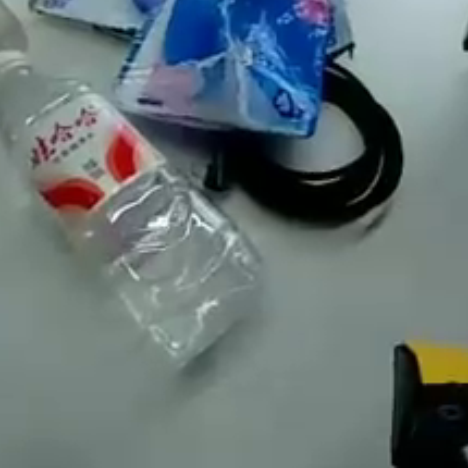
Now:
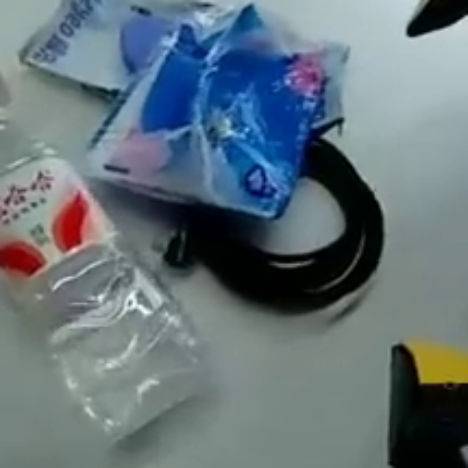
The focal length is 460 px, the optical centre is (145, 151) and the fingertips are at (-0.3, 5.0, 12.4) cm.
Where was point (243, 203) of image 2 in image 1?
[277, 124]
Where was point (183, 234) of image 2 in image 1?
[220, 159]
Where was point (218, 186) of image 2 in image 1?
[252, 110]
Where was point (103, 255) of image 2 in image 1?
[158, 181]
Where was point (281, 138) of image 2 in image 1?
[300, 63]
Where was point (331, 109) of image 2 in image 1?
[342, 36]
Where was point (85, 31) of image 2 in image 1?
out of view
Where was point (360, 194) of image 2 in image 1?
[376, 115]
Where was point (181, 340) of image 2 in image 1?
[236, 259]
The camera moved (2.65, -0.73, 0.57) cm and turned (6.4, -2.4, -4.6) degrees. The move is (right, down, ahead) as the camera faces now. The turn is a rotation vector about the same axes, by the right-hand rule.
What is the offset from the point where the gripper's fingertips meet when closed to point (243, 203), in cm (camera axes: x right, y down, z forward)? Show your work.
Match in image 1: (277, 124)
Lens distortion: small
With the camera's turn undone = (277, 124) rotated by (-6.4, 2.4, 4.6) degrees = (298, 187)
Shift in x = 298 - 243 = 55 px
Pixels from centre = 298 - 145 = 153 px
Depth = (focal length · move right - pixels from centre · move ahead) / shift = (460 · 2.65 - 153 · 0.57) / 55 = (1219 - 87.21) / 55 = 1131.79 / 55 = 20.6 cm
Right of the camera = (x - centre x) · depth / focal length = (243 - 145) · 20.6 / 460 = 4.4 cm
Down from the camera = (y - centre y) · depth / focal length = (203 - 151) · 20.6 / 460 = 2.3 cm
Offset = (right, down, depth) - fingertips = (4.4, 2.3, 20.6) - (-0.3, 5.0, 12.4) = (4.7, -2.7, 8.2) cm
Between the fingers? no
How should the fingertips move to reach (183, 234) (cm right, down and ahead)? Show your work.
Match in image 1: (220, 159)
Lens distortion: small
With the camera's turn undone = (220, 159) rotated by (-6.4, 2.4, 4.6) degrees = (238, 218)
Shift in x = 238 - 183 = 55 px
Pixels from centre = 238 - 145 = 93 px
Depth = (focal length · move right - pixels from centre · move ahead) / shift = (460 · 2.65 - 93 · 0.57) / 55 = (1219 - 53.01) / 55 = 1165.99 / 55 = 21.2 cm
Right of the camera = (x - centre x) · depth / focal length = (183 - 145) · 21.2 / 460 = 1.8 cm
Down from the camera = (y - centre y) · depth / focal length = (234 - 151) · 21.2 / 460 = 3.8 cm
Offset = (right, down, depth) - fingertips = (1.8, 3.8, 21.2) - (-0.3, 5.0, 12.4) = (2.1, -1.2, 8.8) cm
Between the fingers? no
